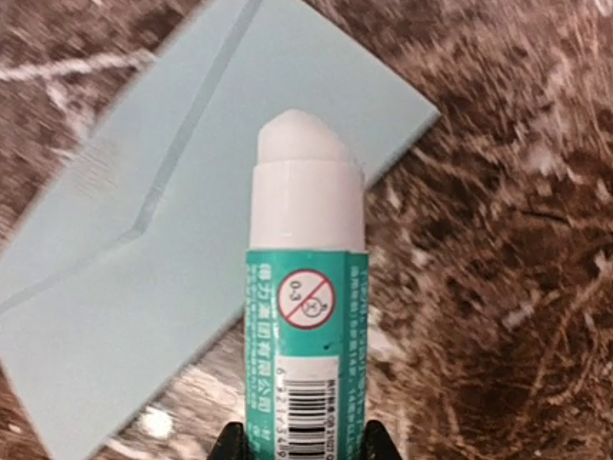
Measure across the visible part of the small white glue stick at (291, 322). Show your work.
Real size ≈ 2.0 cm
Opposite edges: (246, 322), (366, 322)
Apparent size = 366 - 246 = 120 px
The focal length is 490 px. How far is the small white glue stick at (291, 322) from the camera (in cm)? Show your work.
Depth = focal length × real size / apparent size = 490 × 2.0 / 120 = 8.2 cm
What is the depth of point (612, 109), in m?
0.143
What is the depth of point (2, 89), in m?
0.242
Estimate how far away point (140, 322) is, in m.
0.180
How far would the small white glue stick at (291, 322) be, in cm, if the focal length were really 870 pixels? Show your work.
Depth = focal length × real size / apparent size = 870 × 2.0 / 120 = 14.5 cm
